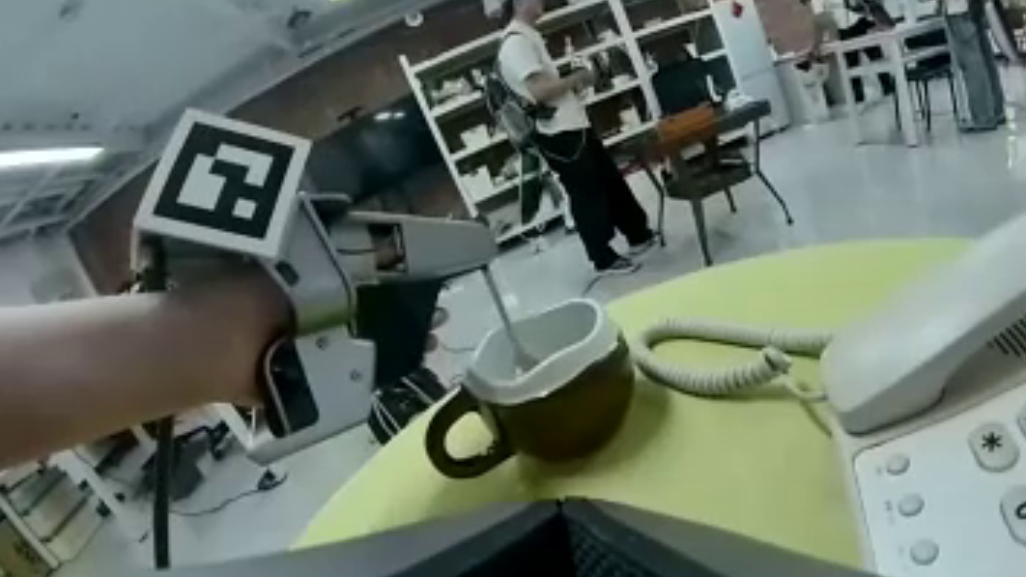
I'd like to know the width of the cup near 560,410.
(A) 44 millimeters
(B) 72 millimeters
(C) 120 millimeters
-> (C)
